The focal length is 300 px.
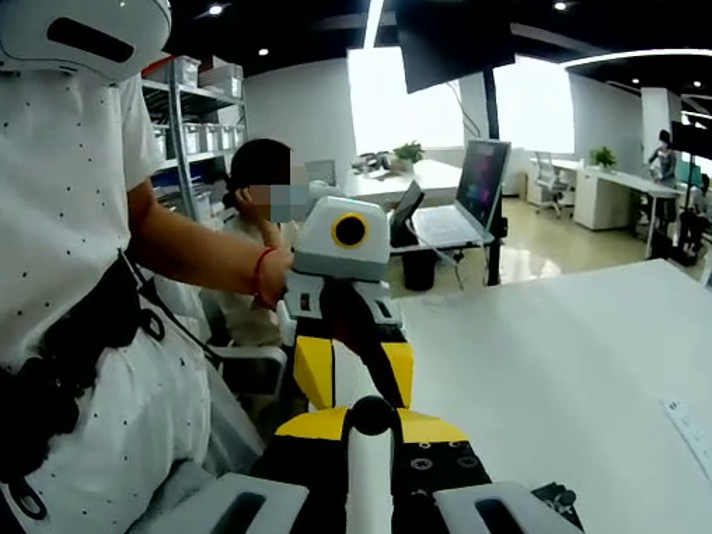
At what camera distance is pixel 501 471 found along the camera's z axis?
27.4 centimetres

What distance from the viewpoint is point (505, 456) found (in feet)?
0.961

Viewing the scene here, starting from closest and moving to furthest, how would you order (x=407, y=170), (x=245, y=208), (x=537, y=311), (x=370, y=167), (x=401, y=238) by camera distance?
(x=537, y=311), (x=401, y=238), (x=245, y=208), (x=407, y=170), (x=370, y=167)

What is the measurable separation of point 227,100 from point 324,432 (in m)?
2.933

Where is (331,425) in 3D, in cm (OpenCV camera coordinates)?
(-0.8, 5.2, 8.9)

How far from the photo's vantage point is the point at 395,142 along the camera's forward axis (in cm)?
405.2

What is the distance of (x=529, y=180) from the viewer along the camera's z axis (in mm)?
3939

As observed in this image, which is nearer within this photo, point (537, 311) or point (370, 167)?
point (537, 311)

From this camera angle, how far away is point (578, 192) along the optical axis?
2.969m

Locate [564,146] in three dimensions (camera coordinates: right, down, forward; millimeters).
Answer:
(3432, -2003, 3748)

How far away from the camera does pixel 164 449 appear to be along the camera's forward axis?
0.178 metres

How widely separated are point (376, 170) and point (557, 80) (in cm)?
365.8

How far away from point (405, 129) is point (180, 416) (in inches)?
173.51

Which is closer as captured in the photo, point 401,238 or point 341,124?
point 401,238

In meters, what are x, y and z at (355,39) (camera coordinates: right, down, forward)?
(-0.031, -3.286, 3.392)

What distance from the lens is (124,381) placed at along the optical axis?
165mm

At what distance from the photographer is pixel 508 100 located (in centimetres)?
360.8

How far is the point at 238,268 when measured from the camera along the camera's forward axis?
34.4cm

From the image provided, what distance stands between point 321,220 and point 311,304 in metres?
0.066

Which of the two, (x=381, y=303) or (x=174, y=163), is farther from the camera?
(x=174, y=163)

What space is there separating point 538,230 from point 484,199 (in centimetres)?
292.2

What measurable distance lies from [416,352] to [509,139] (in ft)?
15.005

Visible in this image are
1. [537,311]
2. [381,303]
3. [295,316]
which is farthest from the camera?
[537,311]
